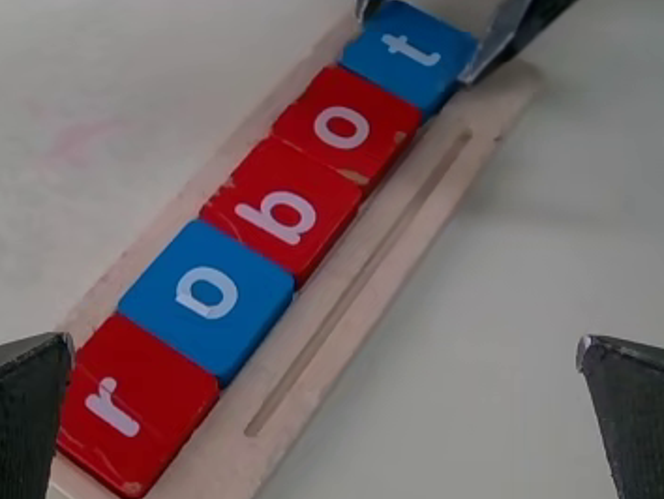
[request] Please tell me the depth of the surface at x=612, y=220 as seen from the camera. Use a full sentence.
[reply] Seen from the camera, the surface at x=612, y=220 lies at a depth of 7.7 inches.
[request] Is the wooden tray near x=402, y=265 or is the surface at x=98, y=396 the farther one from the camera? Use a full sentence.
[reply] In this photo, of the wooden tray near x=402, y=265 and the surface at x=98, y=396, the more distant one is the wooden tray near x=402, y=265.
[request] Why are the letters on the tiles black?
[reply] They aren't black; they're white.
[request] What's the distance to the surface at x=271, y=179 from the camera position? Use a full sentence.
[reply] Seen from the camera, the surface at x=271, y=179 lies at a depth of 7.2 inches.
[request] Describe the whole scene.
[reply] A light wooden holder lies diagonally on a pale, plain surface, with a row of red and blue tiles bearing white lowercase letters. Dark gripper fingers come in from the left and right edges, and more dark, metallic-looking parts are at the top by the far end of the row.
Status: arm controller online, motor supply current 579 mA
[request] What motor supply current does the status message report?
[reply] The status message reports a motor supply current of 579 mA.
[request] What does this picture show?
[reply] It shows red and blue letter tiles lined up in a wooden holder on a pale surface, with dark gripper parts at the edges.
